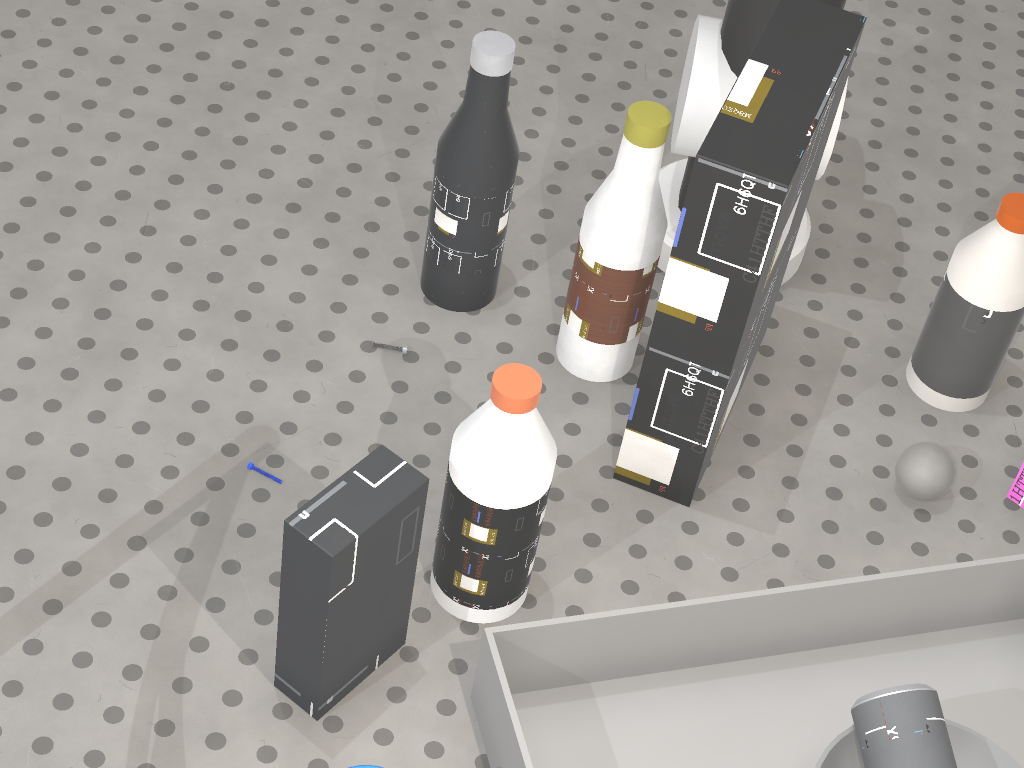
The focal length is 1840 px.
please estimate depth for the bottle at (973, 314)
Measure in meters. roughly 1.3 m
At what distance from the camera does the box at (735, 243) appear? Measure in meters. roughly 1.1 m
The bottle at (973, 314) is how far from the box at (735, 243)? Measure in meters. roughly 0.3 m
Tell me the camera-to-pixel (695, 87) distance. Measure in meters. roughly 1.4 m
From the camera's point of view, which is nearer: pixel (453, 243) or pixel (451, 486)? pixel (451, 486)
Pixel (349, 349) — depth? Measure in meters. roughly 1.4 m
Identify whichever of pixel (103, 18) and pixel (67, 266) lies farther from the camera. pixel (103, 18)
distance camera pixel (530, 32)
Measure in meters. roughly 1.7 m
